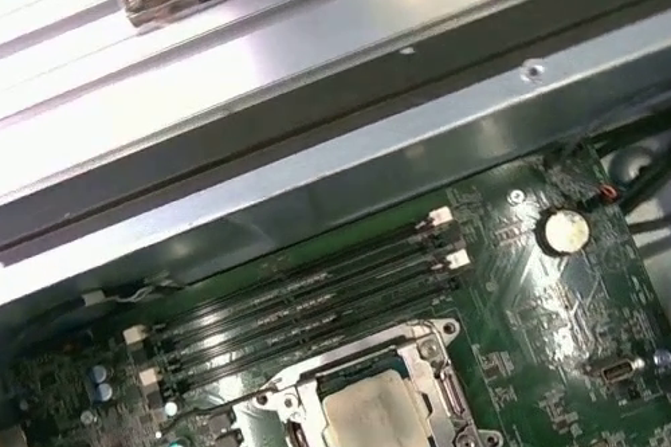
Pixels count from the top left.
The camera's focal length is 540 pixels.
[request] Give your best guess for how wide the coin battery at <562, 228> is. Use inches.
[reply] 0.9 in.
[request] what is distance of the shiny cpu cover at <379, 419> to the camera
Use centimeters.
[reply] 24.1 cm.
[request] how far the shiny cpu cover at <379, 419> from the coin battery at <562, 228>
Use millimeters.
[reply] 121 mm.
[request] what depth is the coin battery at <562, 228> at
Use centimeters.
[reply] 24.4 cm.
